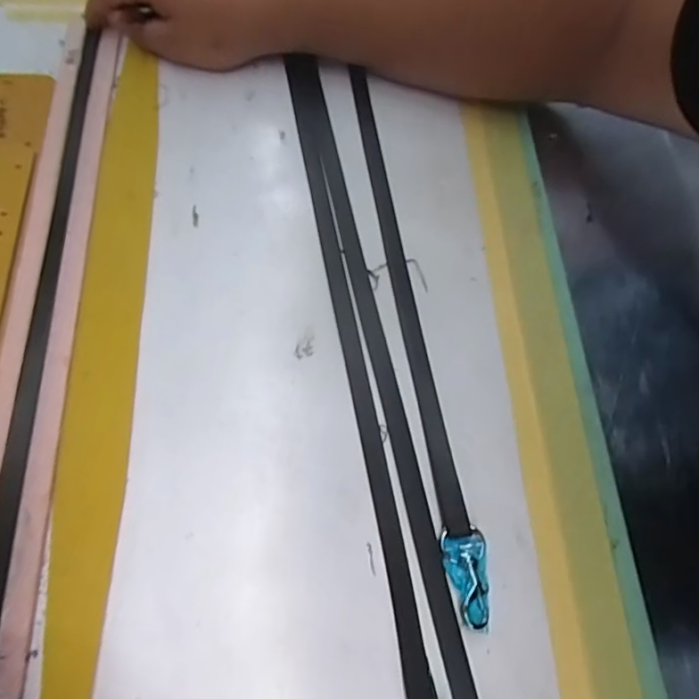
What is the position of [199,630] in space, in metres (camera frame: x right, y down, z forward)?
(-0.076, 0.143, 0.246)

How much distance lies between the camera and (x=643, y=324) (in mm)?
344

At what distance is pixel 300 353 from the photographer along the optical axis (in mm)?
311

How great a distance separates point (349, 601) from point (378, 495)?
57 millimetres

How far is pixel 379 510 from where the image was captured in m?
0.278

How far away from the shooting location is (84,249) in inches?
12.69

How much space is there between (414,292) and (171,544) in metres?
0.211

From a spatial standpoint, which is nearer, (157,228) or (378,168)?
(157,228)

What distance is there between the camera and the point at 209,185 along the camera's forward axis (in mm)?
352

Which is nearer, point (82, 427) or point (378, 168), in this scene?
point (82, 427)

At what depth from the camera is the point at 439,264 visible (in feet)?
1.139

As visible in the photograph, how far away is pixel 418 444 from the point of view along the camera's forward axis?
11.59 inches

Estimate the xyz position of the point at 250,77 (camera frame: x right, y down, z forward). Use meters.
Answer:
(-0.077, -0.208, 0.397)

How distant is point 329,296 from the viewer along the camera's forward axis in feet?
1.077

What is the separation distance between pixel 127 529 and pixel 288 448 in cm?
9.6

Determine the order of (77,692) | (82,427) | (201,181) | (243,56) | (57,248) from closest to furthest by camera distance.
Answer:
(77,692) < (82,427) < (57,248) < (201,181) < (243,56)

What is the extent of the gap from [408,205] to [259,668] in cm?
29.8

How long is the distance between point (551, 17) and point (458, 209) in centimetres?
13.4

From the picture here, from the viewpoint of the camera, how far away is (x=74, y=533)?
257 millimetres

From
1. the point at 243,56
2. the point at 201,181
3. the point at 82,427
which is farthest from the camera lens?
the point at 243,56

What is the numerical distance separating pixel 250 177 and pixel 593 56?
0.240m

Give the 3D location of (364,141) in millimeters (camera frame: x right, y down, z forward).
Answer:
(9, -149, 378)
